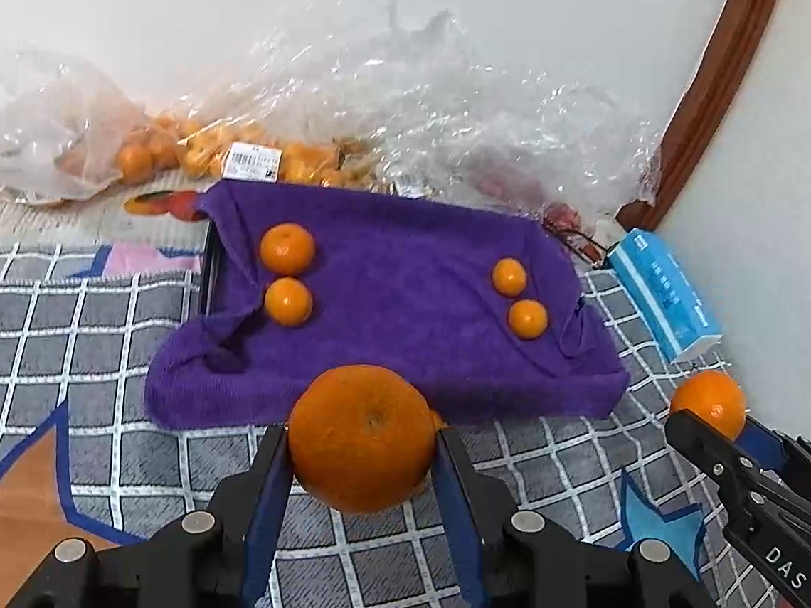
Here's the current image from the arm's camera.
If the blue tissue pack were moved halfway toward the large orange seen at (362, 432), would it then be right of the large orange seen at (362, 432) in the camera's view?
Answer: yes
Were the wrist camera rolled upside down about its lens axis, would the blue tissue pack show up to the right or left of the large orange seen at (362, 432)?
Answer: left
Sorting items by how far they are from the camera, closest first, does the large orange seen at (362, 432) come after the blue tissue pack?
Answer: no
